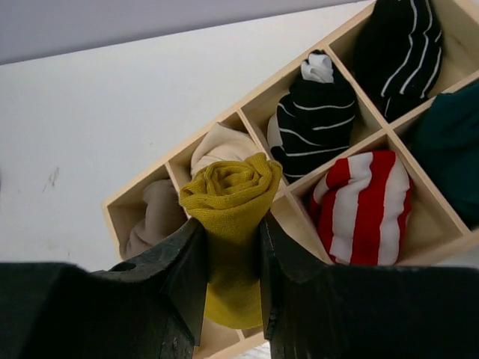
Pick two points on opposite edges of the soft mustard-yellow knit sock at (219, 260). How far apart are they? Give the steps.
Real span ≈ 8.0 cm
Edge pixels: (212, 319), (233, 161)
Apparent span = √((233 − 212)² + (319 − 161)²) = 159 px
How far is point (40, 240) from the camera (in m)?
0.367
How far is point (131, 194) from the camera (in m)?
0.260
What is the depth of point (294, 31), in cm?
27.2
